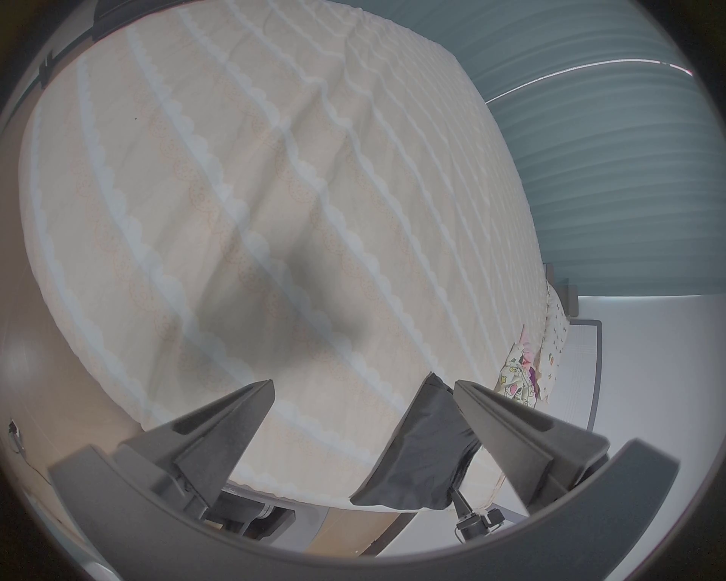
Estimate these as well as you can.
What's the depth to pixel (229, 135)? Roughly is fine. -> 12 cm.
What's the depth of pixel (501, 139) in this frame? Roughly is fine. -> 69 cm.
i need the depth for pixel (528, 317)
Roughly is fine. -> 65 cm.
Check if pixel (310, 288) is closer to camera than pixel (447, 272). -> Yes.
